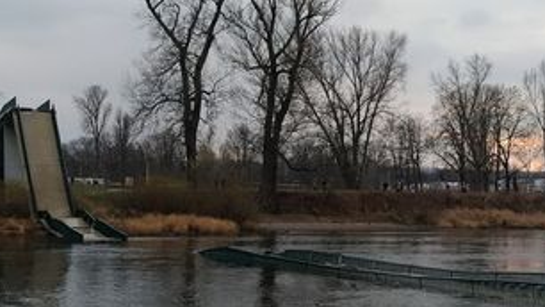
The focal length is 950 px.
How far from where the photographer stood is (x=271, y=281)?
31.0 meters

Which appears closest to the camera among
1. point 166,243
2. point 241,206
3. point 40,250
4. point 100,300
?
point 100,300

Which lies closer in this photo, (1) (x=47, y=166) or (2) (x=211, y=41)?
(1) (x=47, y=166)

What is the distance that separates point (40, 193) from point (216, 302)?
1363 inches

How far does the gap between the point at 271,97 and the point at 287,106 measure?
4.83ft

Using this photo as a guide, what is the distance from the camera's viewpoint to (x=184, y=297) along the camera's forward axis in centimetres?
2586

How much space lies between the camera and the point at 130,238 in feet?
183

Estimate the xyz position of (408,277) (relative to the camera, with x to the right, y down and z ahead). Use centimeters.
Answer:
(439, 399, 3014)

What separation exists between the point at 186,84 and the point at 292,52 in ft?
34.6

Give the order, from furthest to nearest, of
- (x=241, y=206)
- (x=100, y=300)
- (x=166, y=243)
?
(x=241, y=206), (x=166, y=243), (x=100, y=300)

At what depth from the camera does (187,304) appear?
24.2m

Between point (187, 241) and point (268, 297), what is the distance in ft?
92.2

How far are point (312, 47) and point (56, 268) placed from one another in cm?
4765

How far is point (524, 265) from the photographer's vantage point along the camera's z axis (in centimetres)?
3874

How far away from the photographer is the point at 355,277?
32.0 m

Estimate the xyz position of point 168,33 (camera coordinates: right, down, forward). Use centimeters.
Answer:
(-783, -906, 7366)

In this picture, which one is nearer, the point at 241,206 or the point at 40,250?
the point at 40,250

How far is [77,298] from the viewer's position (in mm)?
25326

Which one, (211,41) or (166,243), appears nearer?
(166,243)

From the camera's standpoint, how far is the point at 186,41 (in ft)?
242

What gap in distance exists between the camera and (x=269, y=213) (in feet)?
255

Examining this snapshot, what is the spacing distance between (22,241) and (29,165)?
29.8 ft

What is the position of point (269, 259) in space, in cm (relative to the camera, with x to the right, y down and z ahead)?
(-10, 424, 3777)
